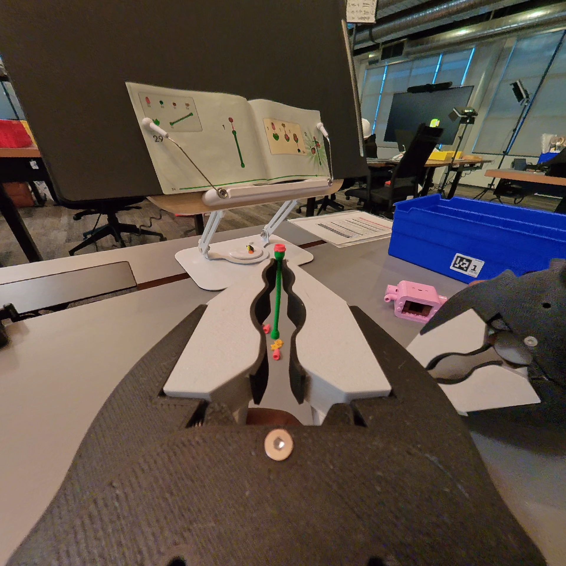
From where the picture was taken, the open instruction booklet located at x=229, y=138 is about 28cm away.
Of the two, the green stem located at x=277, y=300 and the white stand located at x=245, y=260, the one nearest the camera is the green stem.
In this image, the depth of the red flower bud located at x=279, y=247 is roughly 13cm.
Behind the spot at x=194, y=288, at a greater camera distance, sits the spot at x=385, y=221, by 36cm.
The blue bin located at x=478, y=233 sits 36cm from the camera.
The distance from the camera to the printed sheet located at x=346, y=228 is 63cm.
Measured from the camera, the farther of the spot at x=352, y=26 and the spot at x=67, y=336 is the spot at x=352, y=26.
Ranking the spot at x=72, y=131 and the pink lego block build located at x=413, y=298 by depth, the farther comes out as the pink lego block build located at x=413, y=298.
